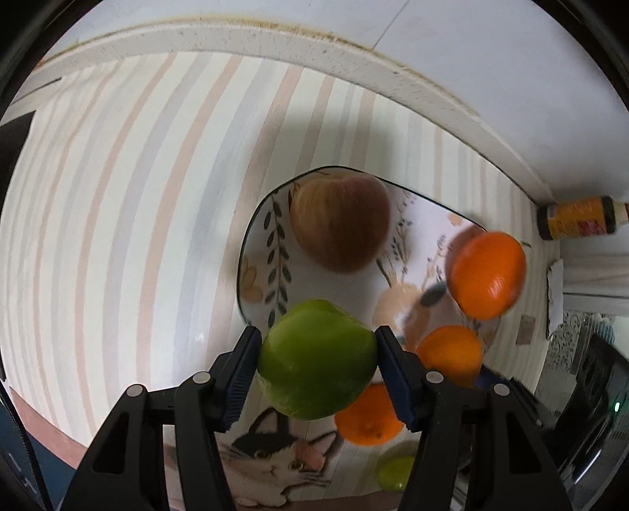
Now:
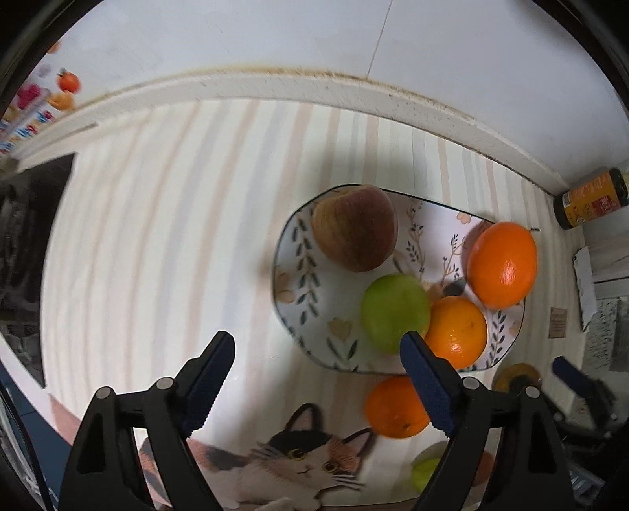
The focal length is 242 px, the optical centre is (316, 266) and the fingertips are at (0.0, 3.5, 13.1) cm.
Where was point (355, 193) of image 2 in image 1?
[354, 181]
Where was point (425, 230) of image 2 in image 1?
[413, 228]
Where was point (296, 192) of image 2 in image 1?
[271, 168]
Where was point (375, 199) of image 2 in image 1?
[376, 190]
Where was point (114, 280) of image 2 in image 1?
[62, 260]
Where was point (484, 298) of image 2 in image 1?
[466, 306]
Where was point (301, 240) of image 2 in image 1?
[274, 227]
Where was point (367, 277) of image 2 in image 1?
[347, 275]
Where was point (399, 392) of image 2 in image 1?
[373, 400]
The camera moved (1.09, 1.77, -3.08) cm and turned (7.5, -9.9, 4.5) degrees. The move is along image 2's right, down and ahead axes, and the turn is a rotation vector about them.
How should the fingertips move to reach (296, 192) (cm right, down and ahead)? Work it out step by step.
In image 1: (271, 168)
Lens distortion: too large to triangulate
Depth ~ 22.4 cm
Right of the camera ~ -1.9 cm
Down from the camera ~ -7.2 cm
From the fingertips = (right, down, depth) - fingertips = (-1.9, -7.2, 22.4) - (0.0, 3.5, 13.1) = (-1.9, -10.7, 9.3) cm
Between the fingers? no
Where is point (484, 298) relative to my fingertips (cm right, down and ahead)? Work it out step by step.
In image 1: (466, 306)
Lens distortion: too large to triangulate
Depth ~ 18.0 cm
Right of the camera ~ 15.4 cm
Down from the camera ~ 2.9 cm
From the fingertips = (right, down, depth) - fingertips = (15.4, 2.9, 18.0) - (0.0, 3.5, 13.1) = (15.4, -0.6, 4.9) cm
Between the fingers? no
